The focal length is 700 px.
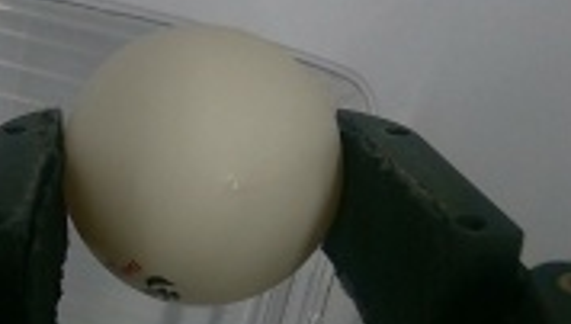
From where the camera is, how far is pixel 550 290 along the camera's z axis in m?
0.07

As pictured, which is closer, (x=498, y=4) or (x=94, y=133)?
(x=94, y=133)

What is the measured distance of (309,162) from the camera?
85 millimetres

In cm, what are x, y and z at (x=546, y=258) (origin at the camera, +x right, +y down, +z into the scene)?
(8.1, 3.0, 24.5)

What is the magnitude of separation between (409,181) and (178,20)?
15.8cm

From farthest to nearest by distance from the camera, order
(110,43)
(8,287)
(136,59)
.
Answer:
(110,43) → (136,59) → (8,287)

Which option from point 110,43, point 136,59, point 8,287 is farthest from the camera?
point 110,43

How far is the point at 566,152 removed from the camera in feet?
0.79

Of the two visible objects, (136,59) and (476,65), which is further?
(476,65)

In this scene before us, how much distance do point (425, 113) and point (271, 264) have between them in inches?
6.32

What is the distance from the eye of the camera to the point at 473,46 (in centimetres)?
23.2

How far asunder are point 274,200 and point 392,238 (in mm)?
13

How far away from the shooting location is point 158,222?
76mm

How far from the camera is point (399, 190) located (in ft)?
0.26

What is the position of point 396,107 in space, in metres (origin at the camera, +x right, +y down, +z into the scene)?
(0.034, -0.018, 0.234)

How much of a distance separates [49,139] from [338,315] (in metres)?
0.17

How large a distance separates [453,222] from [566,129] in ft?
0.59

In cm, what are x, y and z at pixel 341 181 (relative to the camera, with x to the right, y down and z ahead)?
(0.7, 0.2, 9.3)

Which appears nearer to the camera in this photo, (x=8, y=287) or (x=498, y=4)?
(x=8, y=287)

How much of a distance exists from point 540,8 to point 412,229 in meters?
0.17

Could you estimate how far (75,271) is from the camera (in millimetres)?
234

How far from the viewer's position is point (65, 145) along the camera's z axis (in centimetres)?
8.6

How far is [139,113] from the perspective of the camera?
79 mm
